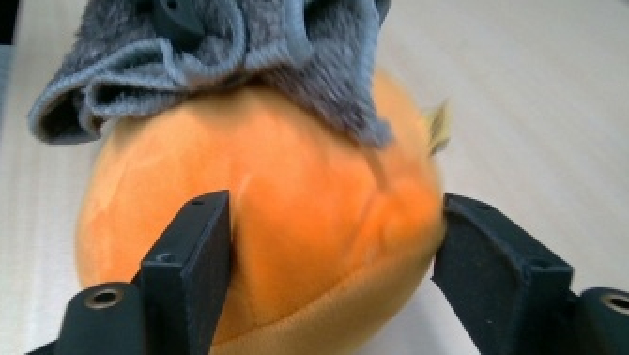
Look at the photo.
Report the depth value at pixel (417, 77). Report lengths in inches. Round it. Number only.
12

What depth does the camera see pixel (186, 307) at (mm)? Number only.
65

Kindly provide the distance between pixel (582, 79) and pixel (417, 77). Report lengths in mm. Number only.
142

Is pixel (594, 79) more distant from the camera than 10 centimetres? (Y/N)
Y

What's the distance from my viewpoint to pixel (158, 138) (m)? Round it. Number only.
0.10

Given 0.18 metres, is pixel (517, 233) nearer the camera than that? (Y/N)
Y

